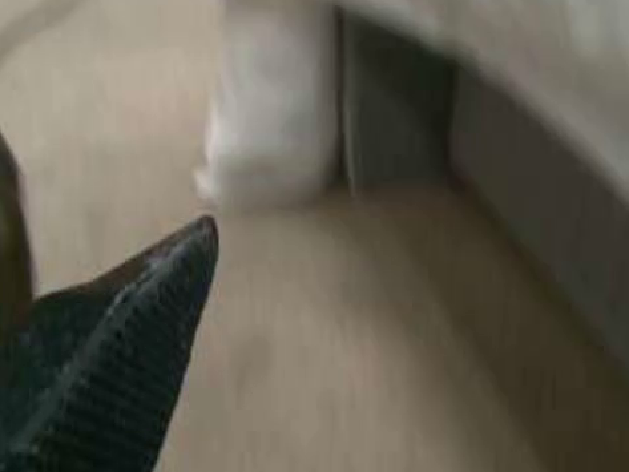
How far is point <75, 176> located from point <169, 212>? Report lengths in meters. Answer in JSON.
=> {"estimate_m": 0.116}
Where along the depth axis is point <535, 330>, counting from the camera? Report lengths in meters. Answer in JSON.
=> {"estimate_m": 0.529}
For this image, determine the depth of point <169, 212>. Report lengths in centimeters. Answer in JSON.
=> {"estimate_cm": 69.0}
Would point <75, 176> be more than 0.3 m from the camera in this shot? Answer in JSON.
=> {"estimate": true}
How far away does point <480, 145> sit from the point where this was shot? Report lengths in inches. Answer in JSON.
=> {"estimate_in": 25.8}
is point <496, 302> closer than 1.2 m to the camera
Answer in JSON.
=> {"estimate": true}
